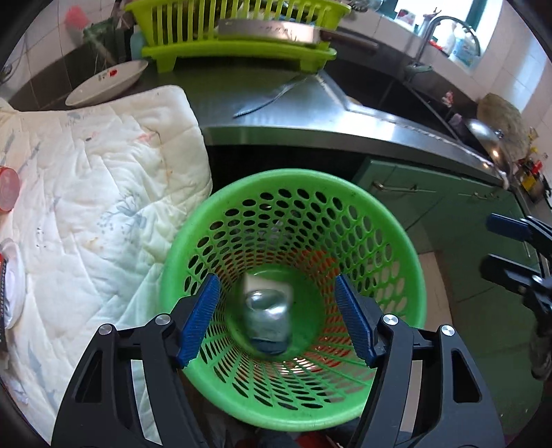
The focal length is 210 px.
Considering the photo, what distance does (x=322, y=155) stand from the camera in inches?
11.57

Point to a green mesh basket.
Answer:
[397,248]

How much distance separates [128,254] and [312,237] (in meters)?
0.255

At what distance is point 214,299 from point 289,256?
0.931 feet

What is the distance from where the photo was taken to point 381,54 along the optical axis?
1.690 feet

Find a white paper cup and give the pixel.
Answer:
(268, 318)

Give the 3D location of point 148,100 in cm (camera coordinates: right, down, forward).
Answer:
(-16.5, -15.6, 20.1)

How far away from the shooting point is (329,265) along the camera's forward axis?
0.349m

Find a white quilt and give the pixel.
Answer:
[86, 193]

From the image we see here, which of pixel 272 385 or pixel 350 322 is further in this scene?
pixel 272 385

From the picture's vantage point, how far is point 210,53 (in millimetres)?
293

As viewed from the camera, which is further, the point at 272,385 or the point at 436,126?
the point at 436,126

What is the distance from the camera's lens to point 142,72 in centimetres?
25.4

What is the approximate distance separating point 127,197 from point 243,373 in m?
0.223

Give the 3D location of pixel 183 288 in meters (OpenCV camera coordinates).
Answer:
(-0.084, 0.059, 0.170)

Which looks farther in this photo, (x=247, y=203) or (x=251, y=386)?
(x=247, y=203)

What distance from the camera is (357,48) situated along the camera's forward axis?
0.506 m

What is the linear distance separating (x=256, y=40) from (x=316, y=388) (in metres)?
0.534

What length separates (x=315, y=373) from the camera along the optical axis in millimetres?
232

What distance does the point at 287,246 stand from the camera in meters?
0.359
